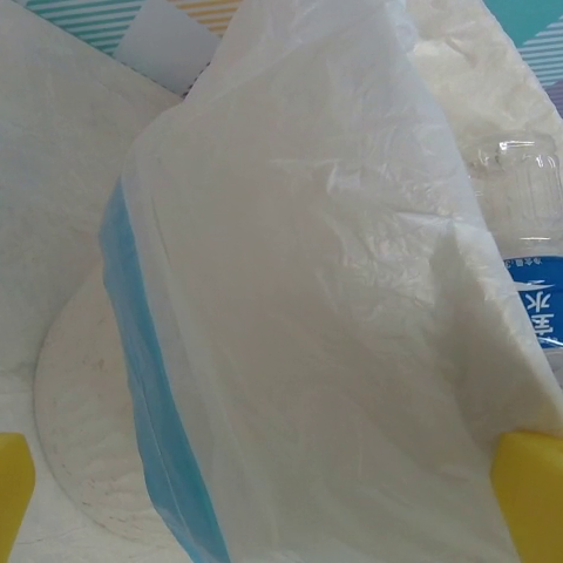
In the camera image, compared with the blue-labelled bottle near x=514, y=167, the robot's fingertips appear lower.
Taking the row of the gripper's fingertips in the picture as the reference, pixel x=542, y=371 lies above it.
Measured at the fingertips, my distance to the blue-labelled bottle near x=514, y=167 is 27.7 centimetres.
